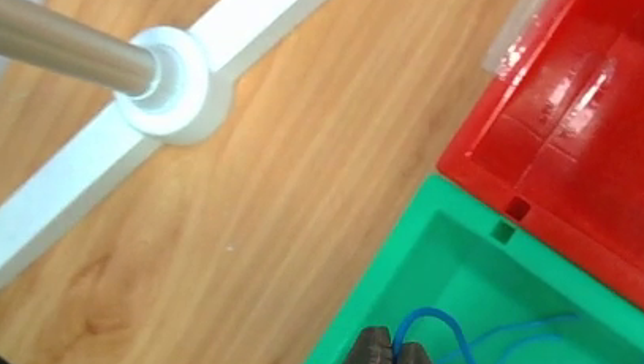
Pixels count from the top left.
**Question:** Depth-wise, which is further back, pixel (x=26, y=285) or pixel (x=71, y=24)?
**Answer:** Pixel (x=26, y=285)

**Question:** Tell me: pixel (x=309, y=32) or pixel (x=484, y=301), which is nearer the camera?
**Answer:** Pixel (x=484, y=301)

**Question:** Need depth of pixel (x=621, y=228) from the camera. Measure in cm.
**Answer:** Approximately 28.4 centimetres

